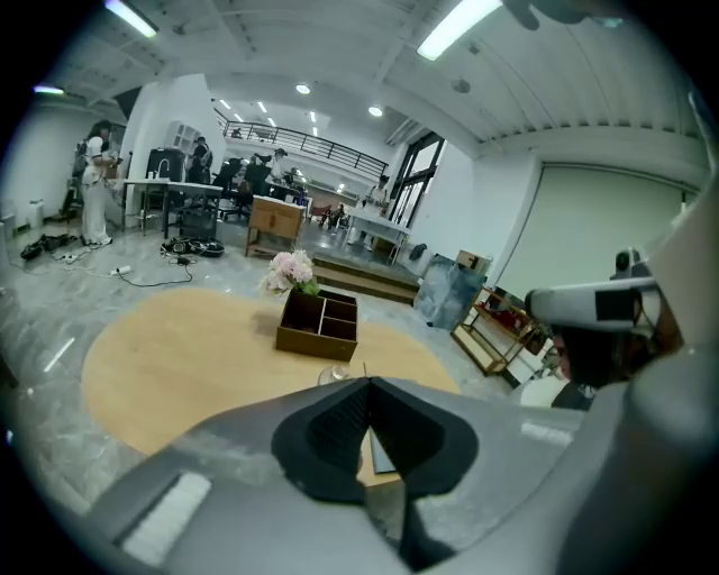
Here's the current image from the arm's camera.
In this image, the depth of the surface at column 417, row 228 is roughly 11.0 feet.
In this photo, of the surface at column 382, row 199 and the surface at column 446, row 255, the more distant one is the surface at column 382, row 199.
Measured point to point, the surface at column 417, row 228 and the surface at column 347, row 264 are 6.4 feet apart.
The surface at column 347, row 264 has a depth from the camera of 7.4 feet.
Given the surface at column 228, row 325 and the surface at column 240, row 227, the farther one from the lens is the surface at column 240, row 227.
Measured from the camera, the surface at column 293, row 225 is 5.8 feet away.
